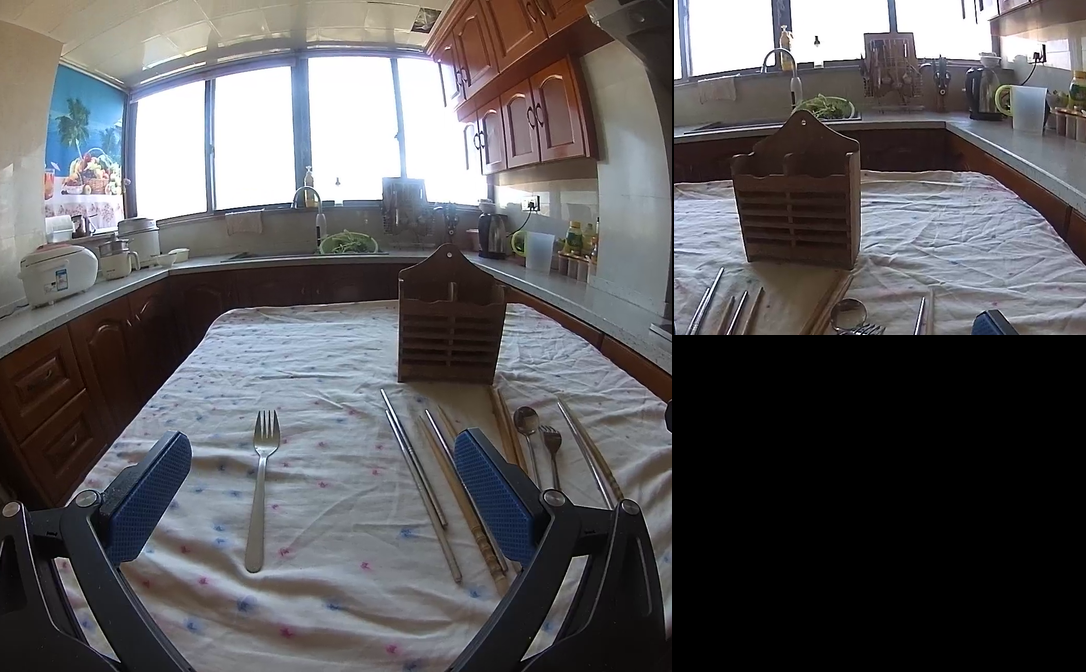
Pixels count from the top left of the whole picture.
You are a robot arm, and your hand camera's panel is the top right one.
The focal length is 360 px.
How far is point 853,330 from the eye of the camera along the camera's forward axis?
11.79 inches

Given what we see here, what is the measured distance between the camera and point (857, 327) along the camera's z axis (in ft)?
0.995

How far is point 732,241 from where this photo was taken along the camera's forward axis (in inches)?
18.97

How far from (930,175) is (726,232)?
0.428 metres

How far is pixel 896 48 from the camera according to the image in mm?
1754

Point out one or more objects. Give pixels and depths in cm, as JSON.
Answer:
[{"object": "wooden utensil holder", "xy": [799, 202], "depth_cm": 40.3}]

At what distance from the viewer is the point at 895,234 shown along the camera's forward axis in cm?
50.8

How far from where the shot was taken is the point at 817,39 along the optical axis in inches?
76.08

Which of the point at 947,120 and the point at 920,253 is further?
the point at 947,120

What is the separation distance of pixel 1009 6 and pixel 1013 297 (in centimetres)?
128.5

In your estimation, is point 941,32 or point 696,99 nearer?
point 696,99

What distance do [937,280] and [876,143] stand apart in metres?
1.100

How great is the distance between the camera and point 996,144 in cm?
92.2

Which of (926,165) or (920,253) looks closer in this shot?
(920,253)

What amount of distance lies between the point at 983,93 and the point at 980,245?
3.758 ft

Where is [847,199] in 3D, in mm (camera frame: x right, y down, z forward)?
(-36, 36, 395)

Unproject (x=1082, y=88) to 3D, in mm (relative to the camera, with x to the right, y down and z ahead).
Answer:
(774, -313, 1177)

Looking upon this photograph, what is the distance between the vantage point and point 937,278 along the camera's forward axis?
39.0 cm
